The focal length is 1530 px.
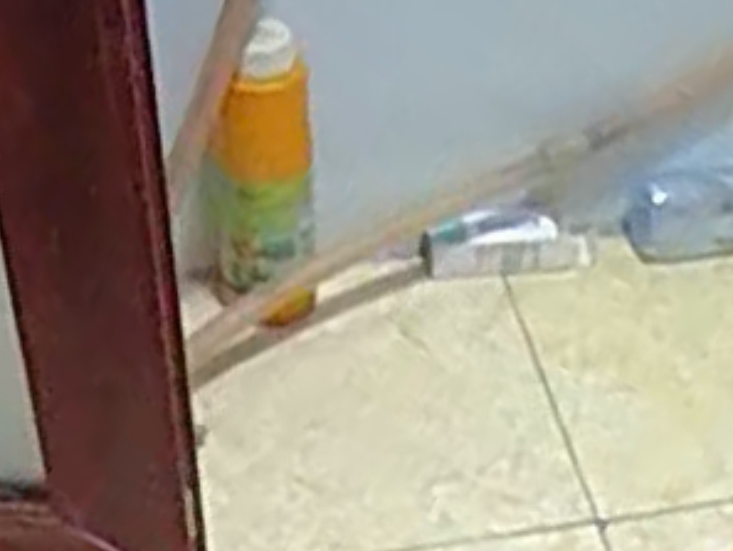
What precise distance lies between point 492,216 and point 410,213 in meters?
0.074

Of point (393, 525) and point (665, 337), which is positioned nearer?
point (393, 525)

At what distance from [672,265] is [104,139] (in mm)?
669

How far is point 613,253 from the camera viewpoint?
1.258 metres

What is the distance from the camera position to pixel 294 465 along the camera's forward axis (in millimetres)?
1073

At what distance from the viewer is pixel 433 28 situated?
3.957 feet

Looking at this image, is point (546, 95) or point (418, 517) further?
point (546, 95)

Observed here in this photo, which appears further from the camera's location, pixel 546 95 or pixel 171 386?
pixel 546 95

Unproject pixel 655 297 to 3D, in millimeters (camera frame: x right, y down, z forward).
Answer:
(234, 18, 1226)

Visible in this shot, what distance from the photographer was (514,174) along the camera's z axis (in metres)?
1.272

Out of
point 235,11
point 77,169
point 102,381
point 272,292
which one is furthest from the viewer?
point 272,292

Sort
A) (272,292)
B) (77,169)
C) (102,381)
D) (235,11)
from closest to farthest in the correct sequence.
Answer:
(77,169) < (102,381) < (235,11) < (272,292)

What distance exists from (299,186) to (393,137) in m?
0.178

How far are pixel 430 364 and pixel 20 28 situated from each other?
0.558 metres

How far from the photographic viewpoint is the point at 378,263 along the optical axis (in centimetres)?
124.0

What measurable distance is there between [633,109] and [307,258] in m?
0.317

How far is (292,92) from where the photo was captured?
108.3cm

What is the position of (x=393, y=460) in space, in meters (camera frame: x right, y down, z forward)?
(0.019, 0.129, 1.073)

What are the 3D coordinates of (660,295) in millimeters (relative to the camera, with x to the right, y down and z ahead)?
(239, 16, 1229)

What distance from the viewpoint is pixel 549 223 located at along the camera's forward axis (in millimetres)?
1229

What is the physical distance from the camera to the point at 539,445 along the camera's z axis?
1099mm

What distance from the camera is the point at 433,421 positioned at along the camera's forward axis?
110.3 centimetres

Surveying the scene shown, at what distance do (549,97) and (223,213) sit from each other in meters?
0.293
